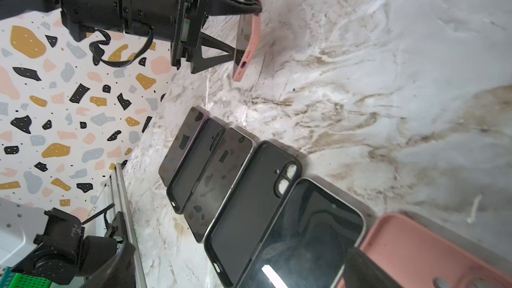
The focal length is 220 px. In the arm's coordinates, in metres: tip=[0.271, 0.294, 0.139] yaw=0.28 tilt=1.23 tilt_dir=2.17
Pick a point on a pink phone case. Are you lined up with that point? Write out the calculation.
Pink phone case: pixel (418, 257)
Spot straight below the gripper: (342, 278)
Error right in the picture: about 0.054 m
Error up in the picture: about 0.007 m
Picture right, in the arm's axes = (cos(yaw), sin(yaw)) = (cos(0.28), sin(0.28)) = (0.961, 0.276)
Picture up, in the arm's axes = (-sin(yaw), cos(yaw)) = (-0.276, 0.961)
Move = error right * picture right + error up * picture up = 0.054 * (0.961, 0.276) + 0.007 * (-0.276, 0.961) = (0.050, 0.022) m
Target = tip + move = (0.271, 0.294) + (0.050, 0.022) = (0.321, 0.316) m
Distance to move = sqrt(0.050^2 + 0.022^2) = 0.055 m
Lined up (within 0.02 m)? 0.055 >= 0.02, so no
